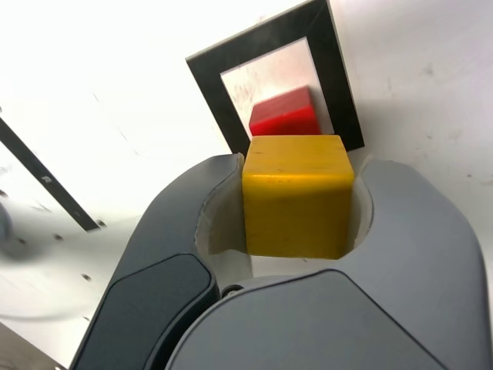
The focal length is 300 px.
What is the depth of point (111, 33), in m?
0.202
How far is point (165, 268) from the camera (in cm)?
7.2
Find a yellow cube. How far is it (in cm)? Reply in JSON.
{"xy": [298, 176], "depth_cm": 10.5}
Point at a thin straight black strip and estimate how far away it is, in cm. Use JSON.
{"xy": [11, 140], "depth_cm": 26.2}
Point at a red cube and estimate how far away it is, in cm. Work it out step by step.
Pixel: (288, 113)
Opposite edges: (250, 127), (314, 110)
Size in the image = √((314 − 250)² + (127 − 110)²) = 66 px
Actual size ≈ 3.9 cm
Depth = focal length × actual size / size in the image = 300 × 3.9 / 66 = 17.7 cm
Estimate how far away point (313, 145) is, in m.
0.125
